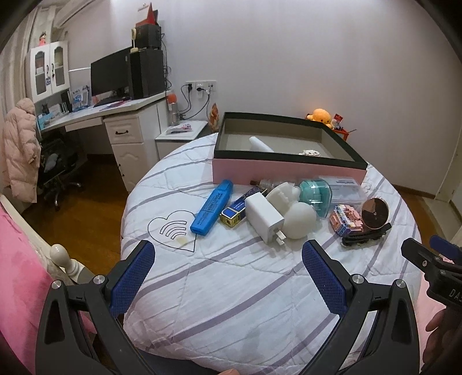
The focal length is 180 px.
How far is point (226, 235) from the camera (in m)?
0.205
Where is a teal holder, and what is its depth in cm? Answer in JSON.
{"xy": [316, 194], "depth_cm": 21.4}
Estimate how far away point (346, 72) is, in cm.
94.2
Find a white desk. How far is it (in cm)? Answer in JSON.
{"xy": [115, 121], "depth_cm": 92.2}
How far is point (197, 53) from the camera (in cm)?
106.2
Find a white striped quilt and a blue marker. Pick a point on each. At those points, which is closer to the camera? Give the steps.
White striped quilt: pixel (231, 288), depth: about 15.3 cm
Blue marker: pixel (212, 207), depth: about 22.5 cm
Compare the depths: 15.3 < 22.5
Closer to the camera: white striped quilt
